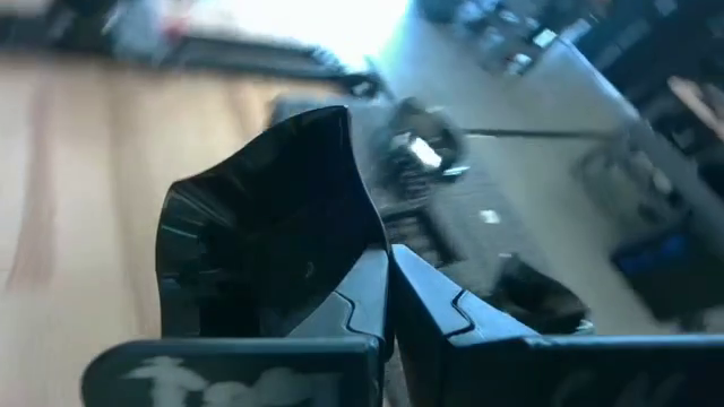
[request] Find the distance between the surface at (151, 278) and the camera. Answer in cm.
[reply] About 34.2 centimeters from the camera.
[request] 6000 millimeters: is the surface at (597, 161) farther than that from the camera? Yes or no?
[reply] No.
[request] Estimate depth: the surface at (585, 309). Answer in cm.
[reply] 29.1 centimeters, roughly.
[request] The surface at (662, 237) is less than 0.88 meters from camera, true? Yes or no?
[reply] No.
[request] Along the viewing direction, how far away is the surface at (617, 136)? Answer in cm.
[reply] Depth: 269.8 centimeters.
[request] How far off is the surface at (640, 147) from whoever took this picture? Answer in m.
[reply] Estimated at 2.547 meters.
